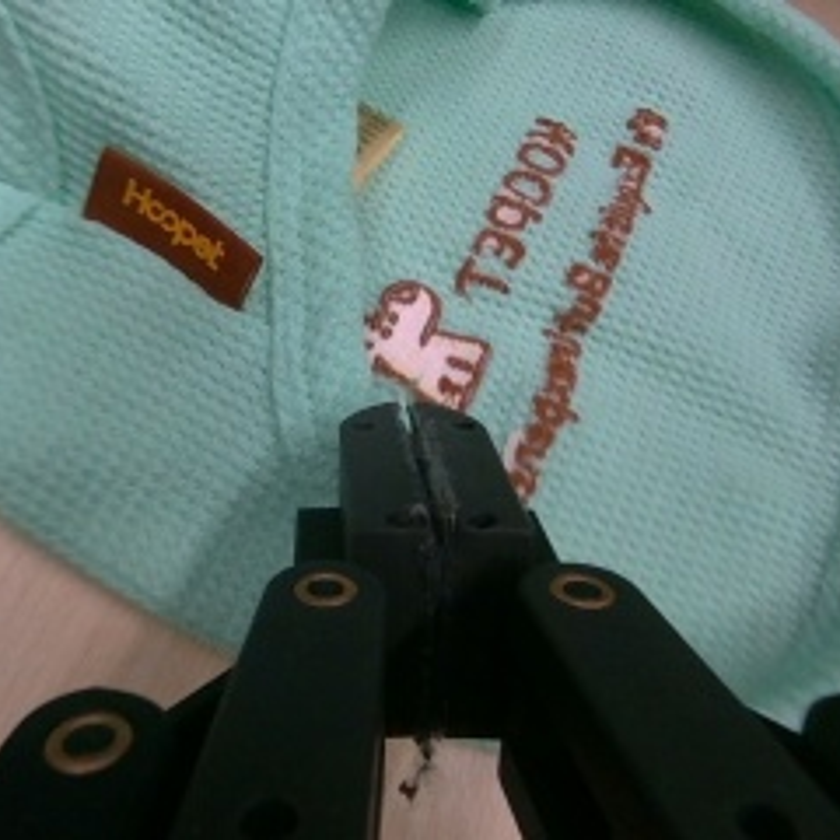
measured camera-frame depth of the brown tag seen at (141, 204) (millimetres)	100
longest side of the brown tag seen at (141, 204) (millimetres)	25
